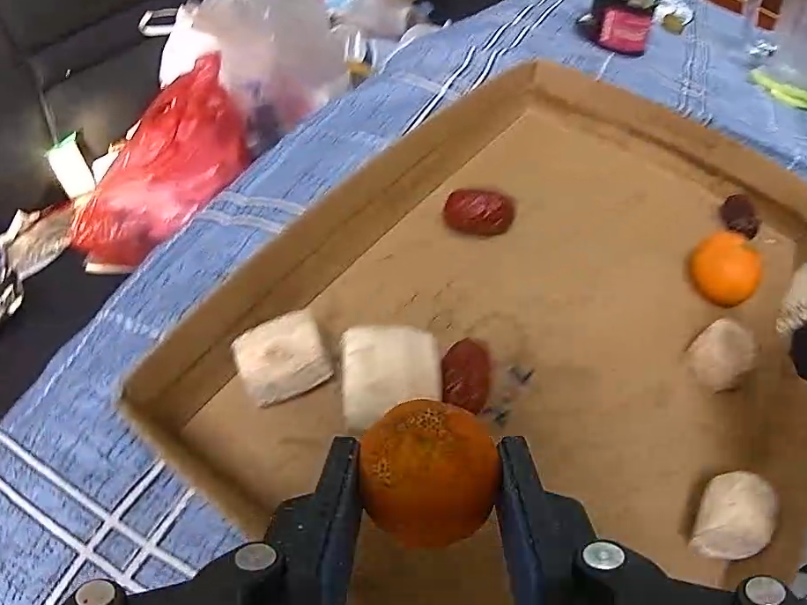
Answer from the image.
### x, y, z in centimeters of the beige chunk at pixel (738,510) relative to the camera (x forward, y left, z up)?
(14.6, -10.0, -6.5)

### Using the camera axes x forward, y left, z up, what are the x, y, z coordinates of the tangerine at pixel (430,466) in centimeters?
(10.2, 0.0, -3.0)

